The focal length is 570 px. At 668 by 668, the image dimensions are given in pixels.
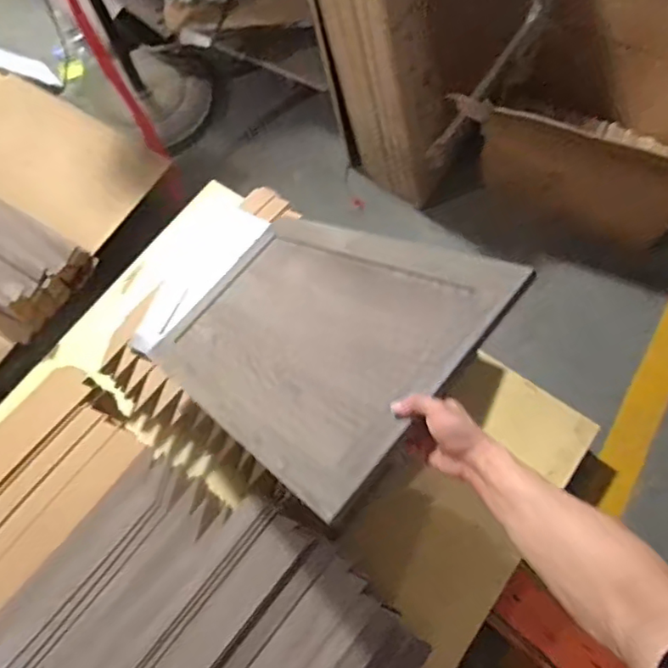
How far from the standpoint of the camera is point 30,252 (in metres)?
1.430

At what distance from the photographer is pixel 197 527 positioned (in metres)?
1.107

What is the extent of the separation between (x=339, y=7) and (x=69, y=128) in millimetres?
860

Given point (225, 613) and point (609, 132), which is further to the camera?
point (609, 132)

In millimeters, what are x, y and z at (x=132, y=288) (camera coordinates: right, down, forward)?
(-480, -105, 1431)

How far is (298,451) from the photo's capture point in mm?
723

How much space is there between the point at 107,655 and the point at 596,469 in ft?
3.845

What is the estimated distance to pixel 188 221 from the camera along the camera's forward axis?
156.7 centimetres

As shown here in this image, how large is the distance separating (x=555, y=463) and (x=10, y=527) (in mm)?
1190

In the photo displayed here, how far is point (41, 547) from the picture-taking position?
44.63 inches

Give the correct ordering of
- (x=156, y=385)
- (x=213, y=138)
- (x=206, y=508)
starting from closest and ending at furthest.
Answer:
1. (x=206, y=508)
2. (x=156, y=385)
3. (x=213, y=138)

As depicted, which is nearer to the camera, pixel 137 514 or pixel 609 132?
pixel 137 514

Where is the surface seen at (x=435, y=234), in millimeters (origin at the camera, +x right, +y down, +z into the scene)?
(294, -280, 1643)

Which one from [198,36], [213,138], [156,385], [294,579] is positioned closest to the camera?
[294,579]

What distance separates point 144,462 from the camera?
45.69 inches

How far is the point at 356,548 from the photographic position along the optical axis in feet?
3.549

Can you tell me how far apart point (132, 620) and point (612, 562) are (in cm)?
92.7

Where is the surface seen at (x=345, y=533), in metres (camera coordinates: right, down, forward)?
(0.024, 0.393, 1.087)

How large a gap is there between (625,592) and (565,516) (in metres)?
0.082

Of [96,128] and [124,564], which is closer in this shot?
[124,564]

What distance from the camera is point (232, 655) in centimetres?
97.8

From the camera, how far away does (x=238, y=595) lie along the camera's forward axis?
103.2 cm

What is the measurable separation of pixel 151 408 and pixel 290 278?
0.477m
